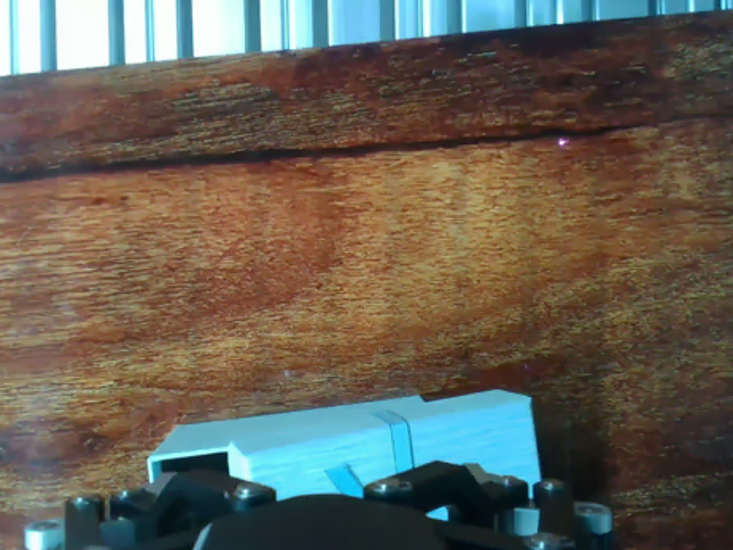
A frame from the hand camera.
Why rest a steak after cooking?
Resting a steak helps it hold on to its juices when it is cut.
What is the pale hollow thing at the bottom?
A white box
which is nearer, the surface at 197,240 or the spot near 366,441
spot near 366,441
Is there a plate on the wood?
No
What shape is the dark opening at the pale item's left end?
The opening looks roughly rectangular.
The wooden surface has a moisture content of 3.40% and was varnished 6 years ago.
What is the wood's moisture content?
The wood's moisture content is 3.40%.
